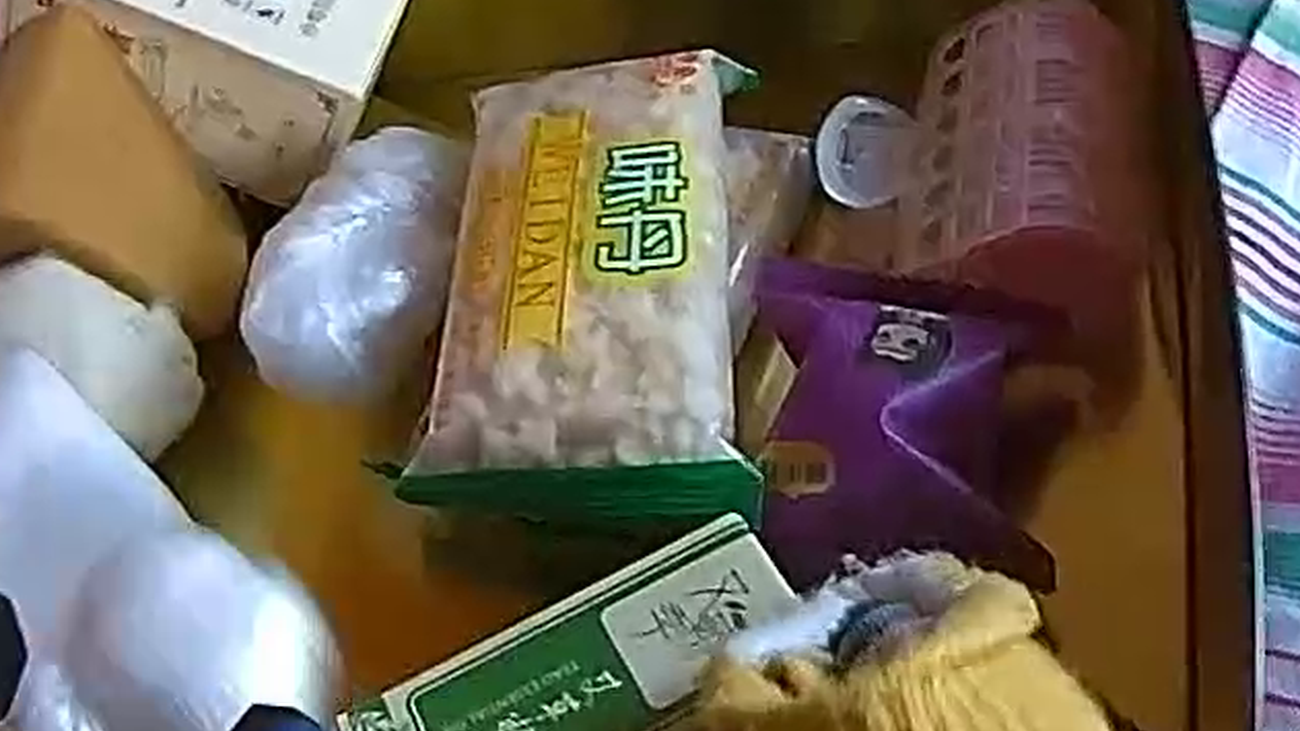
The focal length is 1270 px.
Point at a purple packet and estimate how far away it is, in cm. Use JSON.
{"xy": [895, 402], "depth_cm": 19.7}
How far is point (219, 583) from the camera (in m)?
0.185
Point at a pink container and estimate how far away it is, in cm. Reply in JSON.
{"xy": [1018, 136], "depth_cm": 22.3}
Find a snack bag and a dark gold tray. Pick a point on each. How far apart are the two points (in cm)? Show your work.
Snack bag: pixel (588, 301), depth ≈ 21.2 cm
Dark gold tray: pixel (1204, 237), depth ≈ 18.9 cm
Difference across the image ≈ 9.9 cm
Depth difference = 21.2 − 18.9 = 2.3 cm
Total distance = √(difference across the image² + depth difference²) = √(9.9² + 2.3²) = 10.2 cm
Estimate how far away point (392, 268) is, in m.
0.235
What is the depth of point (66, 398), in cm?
20.5
